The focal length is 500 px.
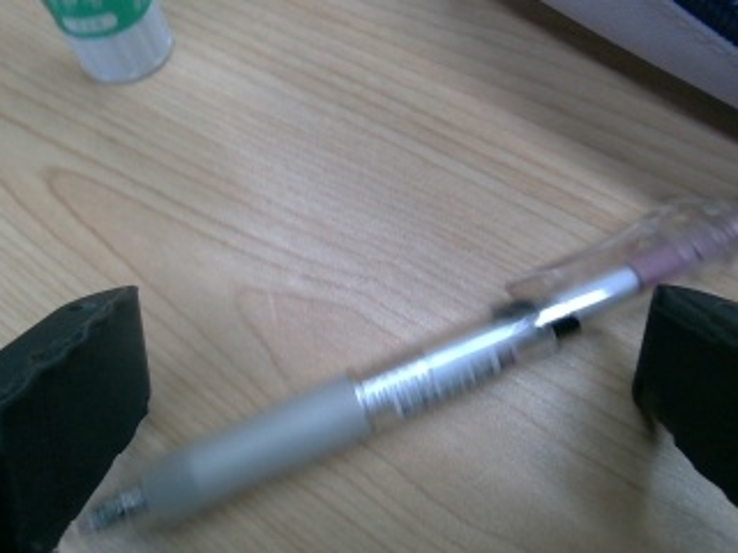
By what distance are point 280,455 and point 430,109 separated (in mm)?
88

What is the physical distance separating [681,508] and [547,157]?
7.6cm

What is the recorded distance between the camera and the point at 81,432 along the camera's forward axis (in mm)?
67

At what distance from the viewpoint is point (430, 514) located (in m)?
0.09

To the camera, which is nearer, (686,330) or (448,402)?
(686,330)

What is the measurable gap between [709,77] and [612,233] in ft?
0.12

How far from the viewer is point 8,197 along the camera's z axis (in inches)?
4.57

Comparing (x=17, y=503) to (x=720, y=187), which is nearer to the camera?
(x=17, y=503)

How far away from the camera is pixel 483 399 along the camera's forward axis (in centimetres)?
9.7

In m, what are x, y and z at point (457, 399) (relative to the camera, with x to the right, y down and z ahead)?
(0.017, 0.024, 0.097)

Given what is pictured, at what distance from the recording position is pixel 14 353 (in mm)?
63

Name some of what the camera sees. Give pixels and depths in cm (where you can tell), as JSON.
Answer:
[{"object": "clear pen", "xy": [439, 367]}, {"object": "glue stick", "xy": [109, 28], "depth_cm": 11.6}]

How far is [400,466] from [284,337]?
0.110 ft

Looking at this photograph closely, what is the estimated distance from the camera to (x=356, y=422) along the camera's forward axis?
0.09 metres

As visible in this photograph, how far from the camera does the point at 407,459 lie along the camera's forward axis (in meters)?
0.09

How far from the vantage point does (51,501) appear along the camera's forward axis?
60 mm

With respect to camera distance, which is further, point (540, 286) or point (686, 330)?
point (540, 286)

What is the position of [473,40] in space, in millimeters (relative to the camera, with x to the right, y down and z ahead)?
(28, -63, 134)
